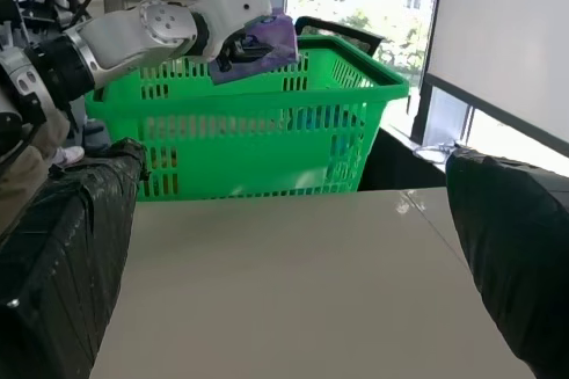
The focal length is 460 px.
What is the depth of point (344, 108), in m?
0.543
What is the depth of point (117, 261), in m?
0.084
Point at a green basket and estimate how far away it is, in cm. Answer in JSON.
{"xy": [291, 130], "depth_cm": 54.2}
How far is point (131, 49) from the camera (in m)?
0.384
